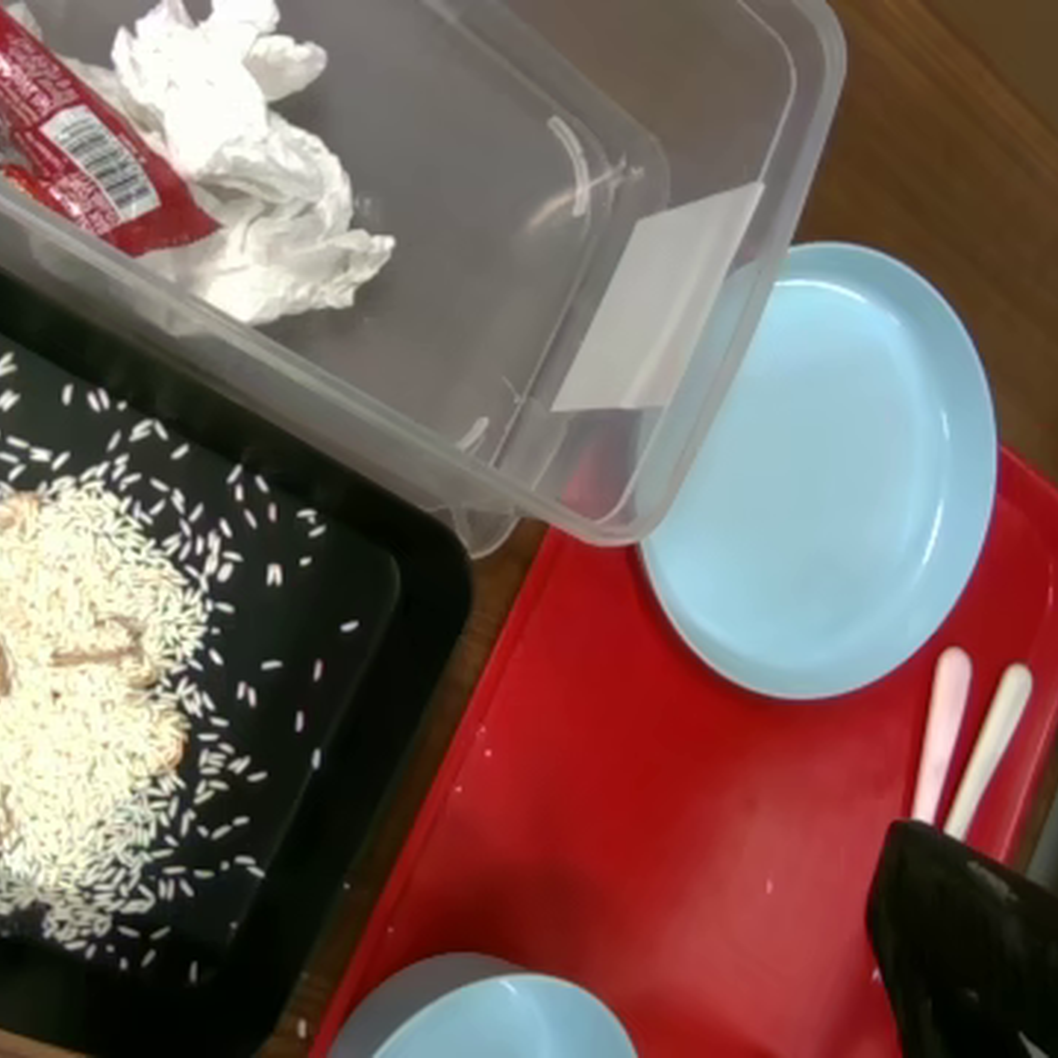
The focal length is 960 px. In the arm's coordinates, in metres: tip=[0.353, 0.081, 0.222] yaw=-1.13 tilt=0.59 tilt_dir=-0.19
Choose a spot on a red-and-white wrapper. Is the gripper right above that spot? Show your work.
Red-and-white wrapper: at (45, 133)
Spot straight below the gripper: (149, 641)
Offset right in the picture ≈ -0.034 m
Offset up in the picture ≈ 0.138 m
Picture right, in the arm's axes = (cos(yaw), sin(yaw)) = (cos(-1.13), sin(-1.13)) = (0.427, -0.904)
Picture up, in the arm's axes = (-sin(yaw), cos(yaw)) = (0.904, 0.427)
Move = offset right * picture right + offset up * picture up = -0.034 * (0.427, -0.904) + 0.138 * (0.904, 0.427) = (0.110, 0.090) m
New position = tip + move = (0.353, 0.081) + (0.110, 0.090) = (0.463, 0.171) m
Length of the move = sqrt(0.110^2 + 0.090^2) = 0.142 m
Lined up (within 0.02 m)? 0.142 >= 0.02, so no
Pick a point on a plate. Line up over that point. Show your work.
Plate: at (815, 542)
Spot straight below the gripper: (149, 641)
Offset right in the picture ≈ 0.278 m
Offset up in the picture ≈ 0.035 m
Picture right, in the arm's axes = (cos(yaw), sin(yaw)) = (cos(-1.13), sin(-1.13)) = (0.427, -0.904)
Picture up, in the arm's axes = (-sin(yaw), cos(yaw)) = (0.904, 0.427)
Move = offset right * picture right + offset up * picture up = 0.278 * (0.427, -0.904) + 0.035 * (0.904, 0.427) = (0.150, -0.236) m
New position = tip + move = (0.353, 0.081) + (0.150, -0.236) = (0.503, -0.155) m
Length of the move = sqrt(0.150^2 + (-0.236)^2) = 0.280 m
Lined up to begin with (within 0.02 m)? 0.280 >= 0.02, so no
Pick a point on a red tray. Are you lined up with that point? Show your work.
Red tray: at (645, 841)
Spot straight below the gripper: (149, 641)
Offset right in the picture ≈ 0.196 m
Offset up in the picture ≈ -0.088 m
Picture right, in the arm's axes = (cos(yaw), sin(yaw)) = (cos(-1.13), sin(-1.13)) = (0.427, -0.904)
Picture up, in the arm's axes = (-sin(yaw), cos(yaw)) = (0.904, 0.427)
Move = offset right * picture right + offset up * picture up = 0.196 * (0.427, -0.904) + (-0.088) * (0.904, 0.427) = (0.004, -0.215) m
New position = tip + move = (0.353, 0.081) + (0.004, -0.215) = (0.357, -0.134) m
Length of the move = sqrt(0.004^2 + (-0.215)^2) = 0.215 m
Lined up (within 0.02 m)? 0.215 >= 0.02, so no
